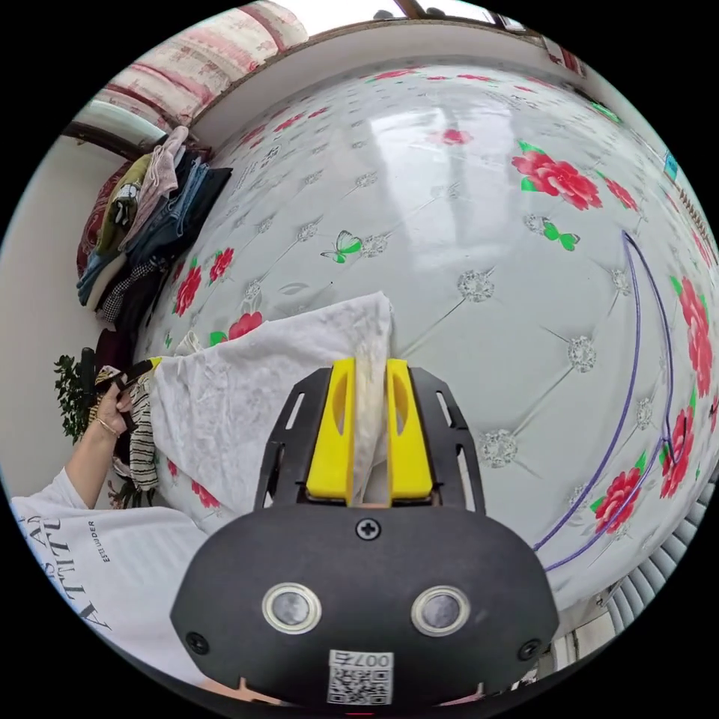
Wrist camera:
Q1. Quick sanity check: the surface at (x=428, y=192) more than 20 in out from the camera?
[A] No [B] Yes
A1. [A]

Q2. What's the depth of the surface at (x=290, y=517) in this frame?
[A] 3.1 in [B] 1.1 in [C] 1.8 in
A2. [C]

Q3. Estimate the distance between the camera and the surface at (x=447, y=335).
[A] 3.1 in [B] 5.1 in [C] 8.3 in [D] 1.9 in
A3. [C]

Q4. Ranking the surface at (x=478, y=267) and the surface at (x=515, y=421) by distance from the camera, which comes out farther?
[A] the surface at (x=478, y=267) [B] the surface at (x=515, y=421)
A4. [A]

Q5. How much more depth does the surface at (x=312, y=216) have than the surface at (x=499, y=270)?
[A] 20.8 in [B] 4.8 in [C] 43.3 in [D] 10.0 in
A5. [B]

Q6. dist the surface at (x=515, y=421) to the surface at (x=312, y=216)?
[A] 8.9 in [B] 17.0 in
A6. [B]

